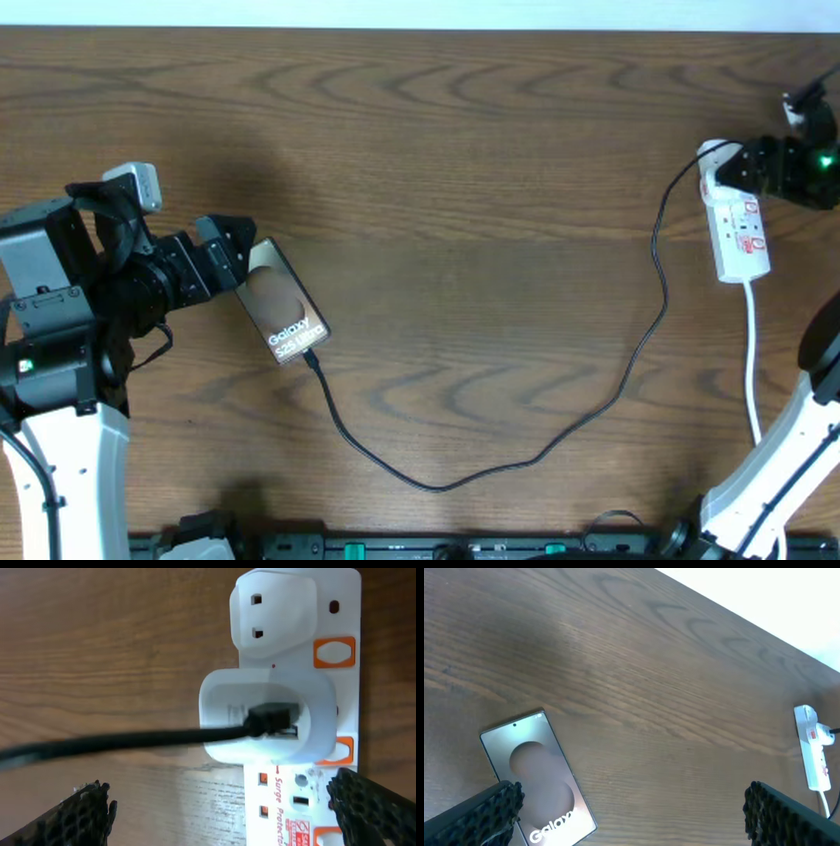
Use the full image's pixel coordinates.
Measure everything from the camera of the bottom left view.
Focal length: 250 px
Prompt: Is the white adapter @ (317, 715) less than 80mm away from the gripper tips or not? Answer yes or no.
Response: Yes

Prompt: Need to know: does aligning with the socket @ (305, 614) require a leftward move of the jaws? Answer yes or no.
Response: No

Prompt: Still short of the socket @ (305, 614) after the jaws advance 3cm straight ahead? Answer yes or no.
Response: Yes

